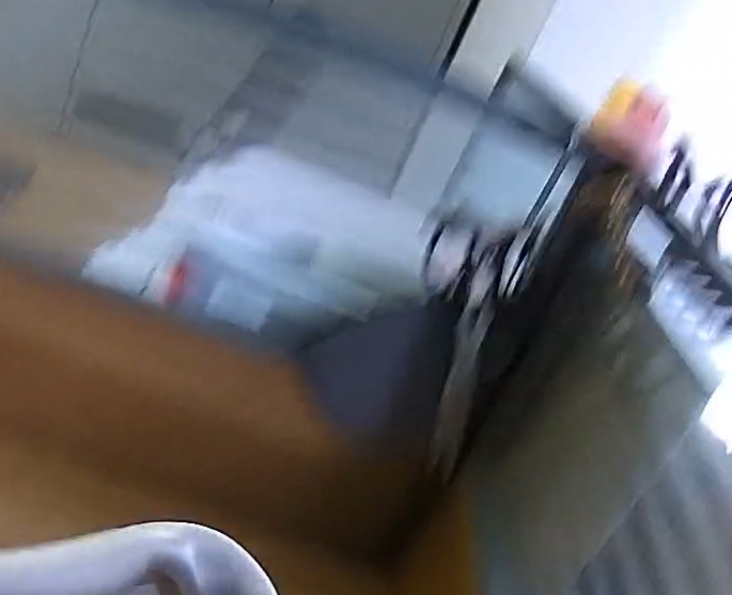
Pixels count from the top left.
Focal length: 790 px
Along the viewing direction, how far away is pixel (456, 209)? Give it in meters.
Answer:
0.488
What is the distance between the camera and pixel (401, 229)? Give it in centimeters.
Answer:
49.6
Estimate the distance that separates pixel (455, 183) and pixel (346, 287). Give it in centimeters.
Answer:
9.7
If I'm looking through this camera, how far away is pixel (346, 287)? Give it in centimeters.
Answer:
51.1
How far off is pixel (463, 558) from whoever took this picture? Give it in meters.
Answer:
0.479
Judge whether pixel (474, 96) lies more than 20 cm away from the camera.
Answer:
Yes
